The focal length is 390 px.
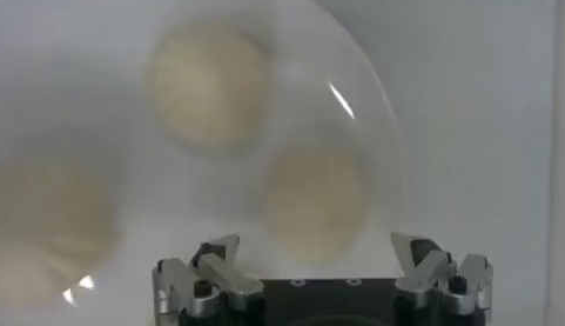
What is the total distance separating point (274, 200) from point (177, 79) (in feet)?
0.349

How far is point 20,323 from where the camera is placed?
0.238 metres

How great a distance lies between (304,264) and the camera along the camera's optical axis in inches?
11.37

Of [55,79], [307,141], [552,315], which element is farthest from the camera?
[552,315]

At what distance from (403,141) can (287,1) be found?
5.67 inches

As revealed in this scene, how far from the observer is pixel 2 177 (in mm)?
229

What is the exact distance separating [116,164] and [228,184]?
0.239 ft

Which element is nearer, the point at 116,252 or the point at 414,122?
the point at 116,252

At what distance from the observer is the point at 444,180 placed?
1.075 feet

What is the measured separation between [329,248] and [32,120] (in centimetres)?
21.3

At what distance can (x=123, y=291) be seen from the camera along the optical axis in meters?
0.254

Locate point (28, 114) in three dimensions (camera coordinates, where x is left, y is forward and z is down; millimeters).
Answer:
(150, 233, -29)

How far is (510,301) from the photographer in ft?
1.164

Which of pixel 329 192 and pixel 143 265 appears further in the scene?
pixel 329 192

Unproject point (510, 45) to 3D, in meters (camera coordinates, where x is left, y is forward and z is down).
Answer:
(-0.211, 0.345, -0.109)

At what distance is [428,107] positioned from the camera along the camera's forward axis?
1.053 feet

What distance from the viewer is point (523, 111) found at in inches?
13.81

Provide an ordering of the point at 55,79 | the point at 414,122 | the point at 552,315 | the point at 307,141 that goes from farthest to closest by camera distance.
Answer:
the point at 552,315
the point at 414,122
the point at 307,141
the point at 55,79

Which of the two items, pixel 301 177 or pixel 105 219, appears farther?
pixel 301 177

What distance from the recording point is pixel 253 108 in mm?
273

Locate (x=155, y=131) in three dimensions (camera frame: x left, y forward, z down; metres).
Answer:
(0.083, 0.257, -0.021)

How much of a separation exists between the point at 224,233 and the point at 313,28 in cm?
15.4

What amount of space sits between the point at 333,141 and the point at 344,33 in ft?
0.258
